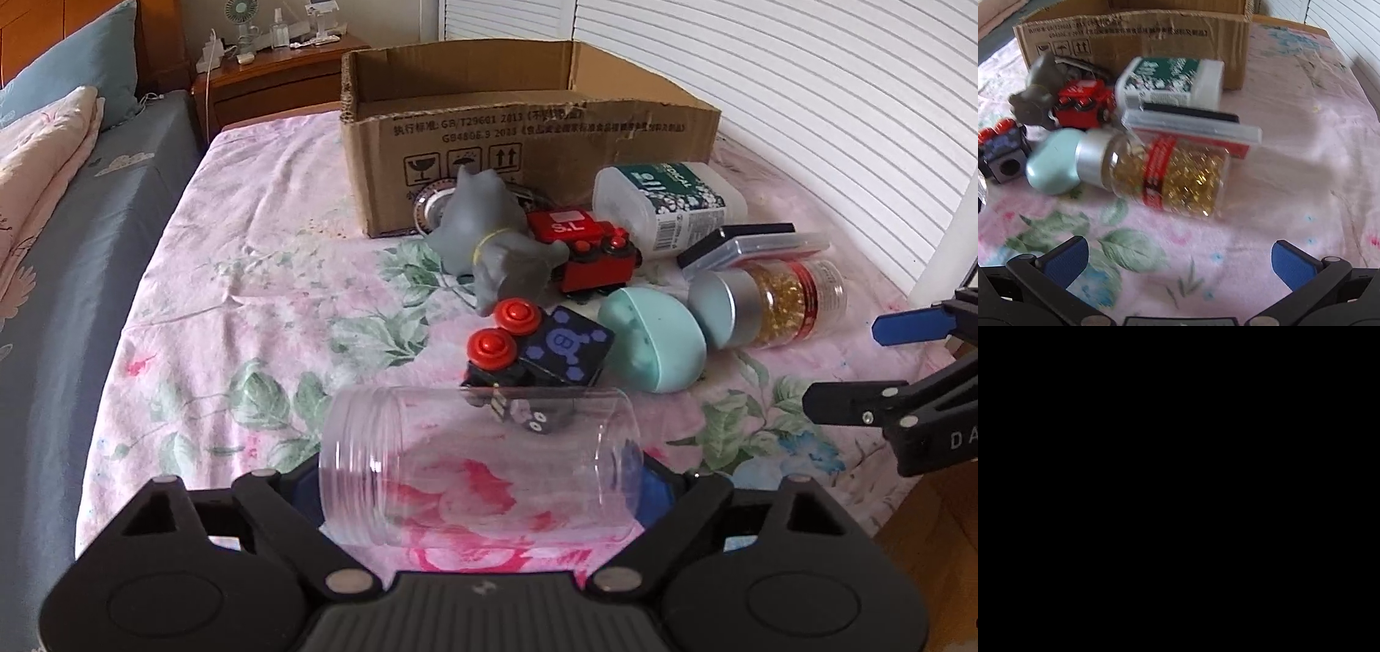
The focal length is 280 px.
Input: Tell me whether the capsule bottle near x=1168, y=172 is closer to the camera than the green label near x=1171, y=81.
Output: Yes
Input: Checking: how far is the spot at x=1222, y=126 from my camera right now? No need to be exact. Answer in a sentence.
Output: The distance from the camera to the spot at x=1222, y=126 is 17 cm.
Input: Less than 22 cm between the lens and the spot at x=1119, y=6?
Output: No
Input: Where along the depth axis is the spot at x=1326, y=81, counting from the camera? No need to be exact. Answer in a sentence.
Output: The spot at x=1326, y=81 sits 30 cm from the camera.
Input: Depth to the spot at x=1300, y=147, please. No need to be exact. Answer in a sentence.
Output: The spot at x=1300, y=147 sits 22 cm from the camera.
Input: quick check: the spot at x=1035, y=181 or the spot at x=1093, y=14 closer to cam? Answer in a sentence.
Output: Looking at the spot at x=1035, y=181 and the spot at x=1093, y=14, the camera sits closer to the spot at x=1035, y=181.
Input: I want to know how far the capsule bottle near x=1168, y=172 is from the green label near x=1171, y=81. No need to be exact. Answer in a sentence.
Output: The distance separating the capsule bottle near x=1168, y=172 and the green label near x=1171, y=81 is roughly 9 cm.
Input: what depth is the spot at x=1167, y=264 at
No need to be exact. Answer in a sentence.
Output: The spot at x=1167, y=264 sits 16 cm from the camera.
